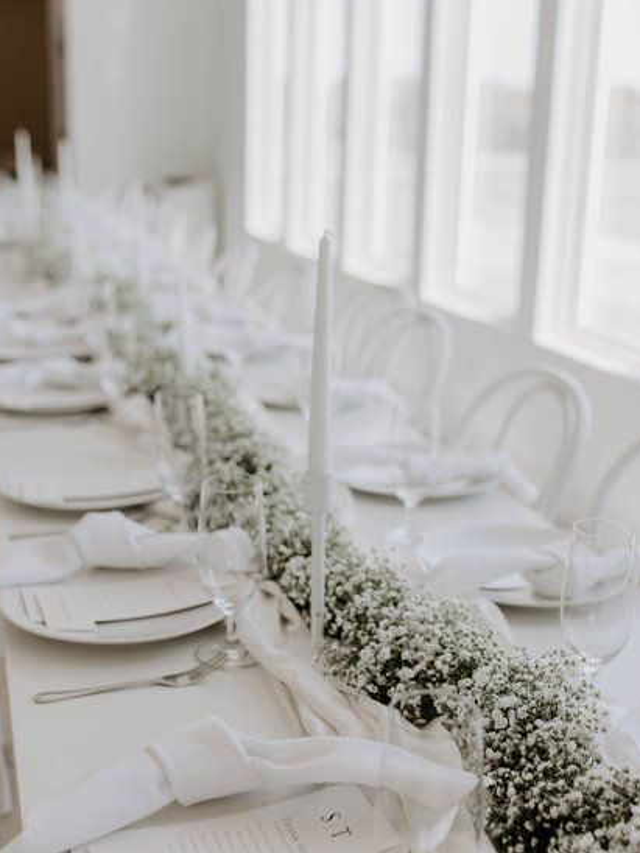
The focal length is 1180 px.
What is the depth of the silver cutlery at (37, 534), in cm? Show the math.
Endpoints: (8, 537), (66, 529)
Actual span ≈ 9.2 cm
Span in pixels = sqrt((66 - 8)^2 + (537 - 529)^2) = 59 px
Distance = focal length * actual span / span in pixels = 1180 * 9.2 / 59 = 184.0 cm
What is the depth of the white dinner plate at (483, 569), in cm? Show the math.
Endpoints: (418, 555), (564, 566)
Actual span ≈ 23.3 cm
Span in pixels = sqrt((564 - 418)^2 + (566 - 555)^2) = 146 px
Distance = focal length * actual span / span in pixels = 1180 * 23.3 / 146 = 188.3 cm
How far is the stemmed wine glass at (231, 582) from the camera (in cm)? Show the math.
Endpoints: (231, 472), (231, 668)
Actual span ≈ 23.1 cm
Span in pixels = 668 - 472 = 196 px
Distance = focal length * actual span / span in pixels = 1180 * 23.1 / 196 = 139.1 cm
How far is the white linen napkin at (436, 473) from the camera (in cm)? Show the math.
Endpoints: (339, 480), (528, 480)
Actual span ≈ 35.0 cm
Span in pixels = 528 - 339 = 189 px
Distance = focal length * actual span / span in pixels = 1180 * 35.0 / 189 = 218.5 cm
